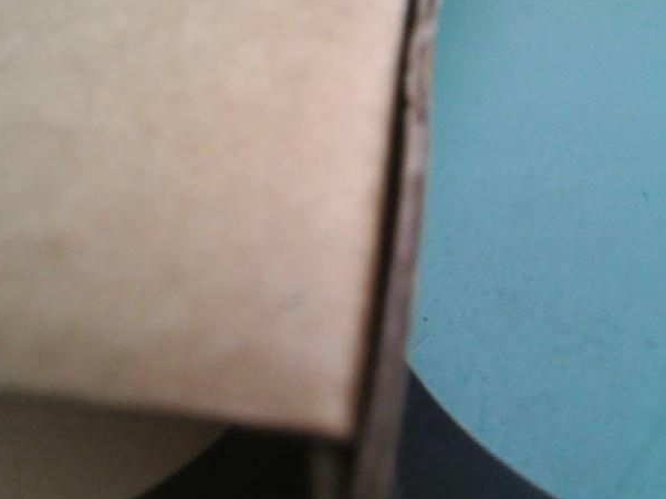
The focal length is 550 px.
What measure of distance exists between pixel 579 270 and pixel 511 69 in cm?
9.9

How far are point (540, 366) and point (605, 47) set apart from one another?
0.515 ft

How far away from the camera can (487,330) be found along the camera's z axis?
0.205 meters

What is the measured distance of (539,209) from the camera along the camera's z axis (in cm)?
22.2

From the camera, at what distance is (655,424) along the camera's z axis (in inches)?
7.50

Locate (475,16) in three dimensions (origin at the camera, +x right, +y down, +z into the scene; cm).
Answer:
(6.9, -11.3, 25.9)

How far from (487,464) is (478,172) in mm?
173

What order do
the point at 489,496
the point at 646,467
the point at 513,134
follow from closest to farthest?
the point at 489,496, the point at 646,467, the point at 513,134

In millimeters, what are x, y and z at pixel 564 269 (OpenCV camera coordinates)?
(89, 8, 212)

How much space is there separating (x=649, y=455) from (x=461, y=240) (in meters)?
0.096

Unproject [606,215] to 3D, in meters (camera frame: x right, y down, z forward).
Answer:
(0.110, -0.014, 0.220)

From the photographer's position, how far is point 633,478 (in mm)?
185

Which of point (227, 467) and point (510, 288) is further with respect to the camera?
point (510, 288)

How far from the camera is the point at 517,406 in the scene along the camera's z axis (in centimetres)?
19.5

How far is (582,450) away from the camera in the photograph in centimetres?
18.8

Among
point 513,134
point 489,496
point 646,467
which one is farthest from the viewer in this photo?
point 513,134

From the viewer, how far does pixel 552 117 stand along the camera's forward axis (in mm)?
239

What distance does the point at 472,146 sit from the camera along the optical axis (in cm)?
23.4

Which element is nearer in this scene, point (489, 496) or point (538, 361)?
point (489, 496)

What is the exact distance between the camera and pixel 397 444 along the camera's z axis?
3.04 inches

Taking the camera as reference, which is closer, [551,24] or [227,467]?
[227,467]

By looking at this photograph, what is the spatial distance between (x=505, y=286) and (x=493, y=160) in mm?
56

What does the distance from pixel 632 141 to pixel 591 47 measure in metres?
0.053
